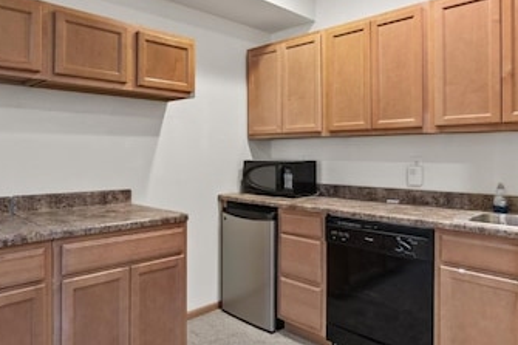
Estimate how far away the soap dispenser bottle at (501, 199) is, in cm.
247.5
